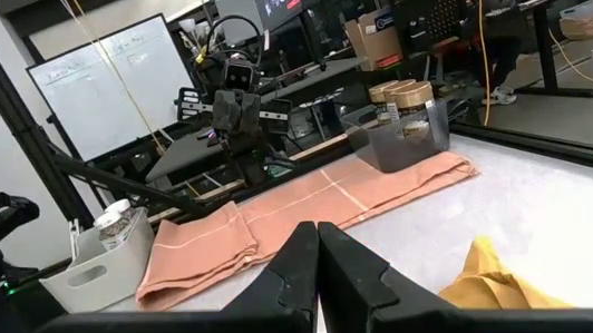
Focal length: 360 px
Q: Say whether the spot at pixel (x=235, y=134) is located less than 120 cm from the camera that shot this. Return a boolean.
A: True
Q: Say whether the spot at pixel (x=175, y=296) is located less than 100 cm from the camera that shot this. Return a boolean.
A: True
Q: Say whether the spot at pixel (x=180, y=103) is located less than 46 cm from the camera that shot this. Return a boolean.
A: False
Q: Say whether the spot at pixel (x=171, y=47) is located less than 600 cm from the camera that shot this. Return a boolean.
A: True
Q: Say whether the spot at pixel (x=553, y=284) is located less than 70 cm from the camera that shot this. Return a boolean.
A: True
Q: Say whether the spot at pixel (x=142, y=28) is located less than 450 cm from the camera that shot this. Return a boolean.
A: True
